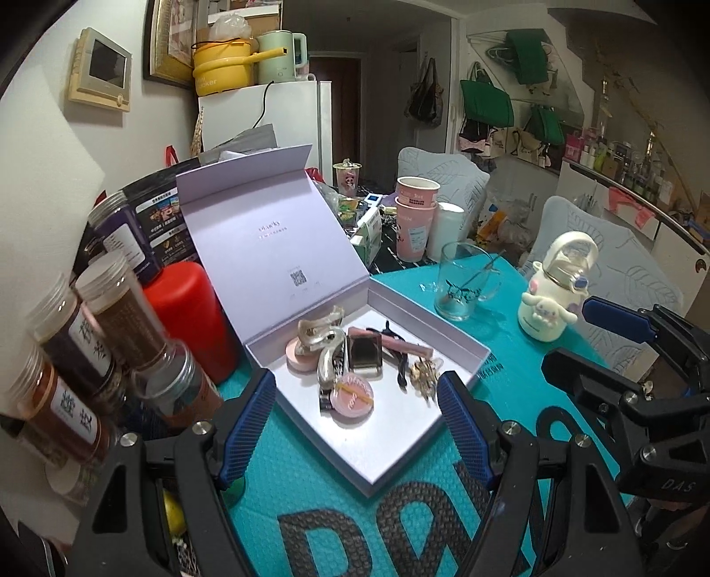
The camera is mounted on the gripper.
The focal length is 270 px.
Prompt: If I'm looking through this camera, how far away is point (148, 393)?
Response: approx. 20.2 cm

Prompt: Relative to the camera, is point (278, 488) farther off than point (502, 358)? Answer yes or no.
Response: no

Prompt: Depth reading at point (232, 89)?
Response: approx. 68.9 cm

